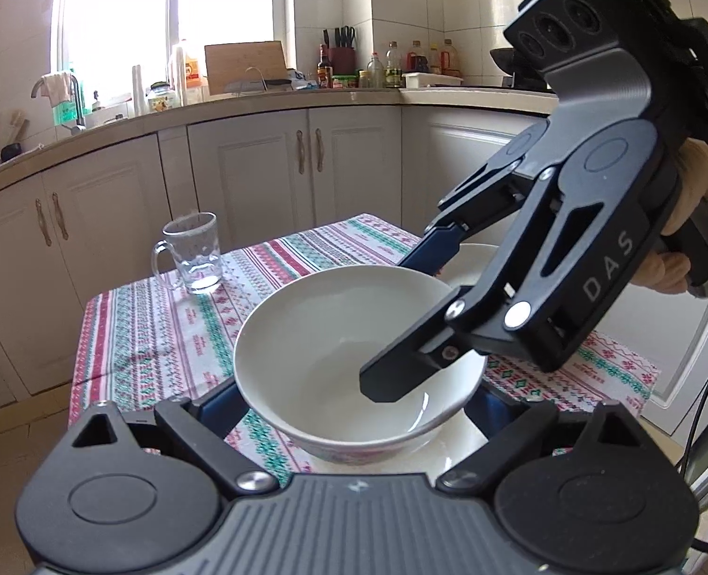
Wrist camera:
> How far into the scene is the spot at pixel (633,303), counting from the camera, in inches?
26.5 in
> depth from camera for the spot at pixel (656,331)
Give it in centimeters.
62.2 cm
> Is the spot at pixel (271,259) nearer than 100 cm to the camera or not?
yes
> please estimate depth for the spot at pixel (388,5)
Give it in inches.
46.8 in
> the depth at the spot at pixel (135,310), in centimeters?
44.2 cm
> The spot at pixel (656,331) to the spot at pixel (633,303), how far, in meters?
0.100 m
